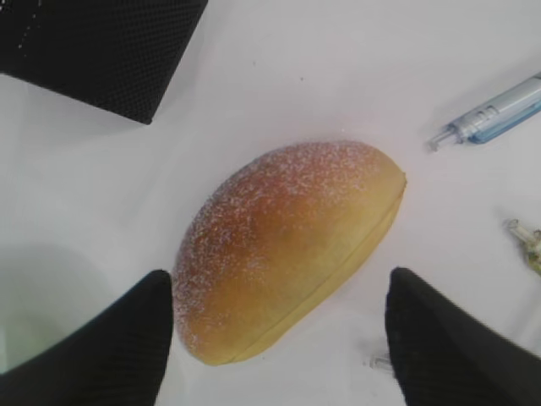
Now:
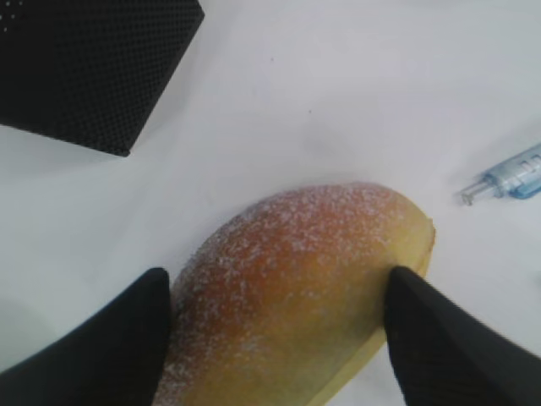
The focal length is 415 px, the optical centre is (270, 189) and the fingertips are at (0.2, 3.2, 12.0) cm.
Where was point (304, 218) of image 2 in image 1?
[298, 169]
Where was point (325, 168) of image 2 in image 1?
[316, 126]
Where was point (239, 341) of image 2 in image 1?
[245, 260]
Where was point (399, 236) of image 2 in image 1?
[373, 185]
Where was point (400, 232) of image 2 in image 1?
[375, 182]
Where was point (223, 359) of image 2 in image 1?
[233, 273]
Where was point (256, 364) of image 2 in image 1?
[258, 277]
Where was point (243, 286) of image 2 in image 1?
[249, 219]
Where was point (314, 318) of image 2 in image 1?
[303, 245]
